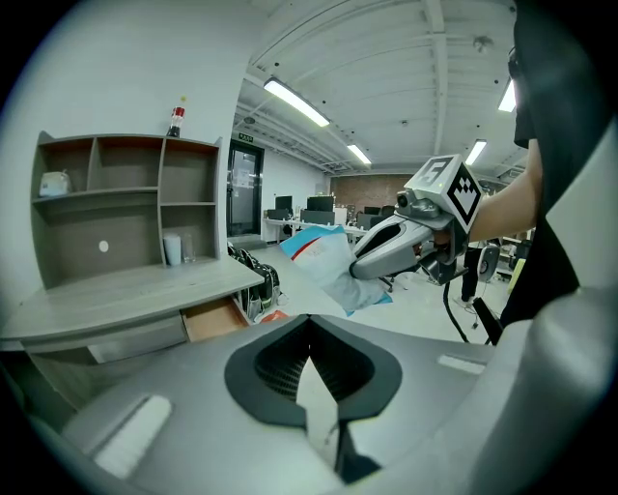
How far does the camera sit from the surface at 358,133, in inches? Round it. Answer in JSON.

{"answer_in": 111}

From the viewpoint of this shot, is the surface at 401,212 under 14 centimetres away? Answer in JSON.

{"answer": false}

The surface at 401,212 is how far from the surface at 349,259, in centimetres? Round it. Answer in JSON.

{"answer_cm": 11}

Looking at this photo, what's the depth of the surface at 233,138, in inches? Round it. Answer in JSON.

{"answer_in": 108}

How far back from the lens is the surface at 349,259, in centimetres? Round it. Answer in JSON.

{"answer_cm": 17}

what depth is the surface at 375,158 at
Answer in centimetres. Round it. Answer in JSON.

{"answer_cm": 396}

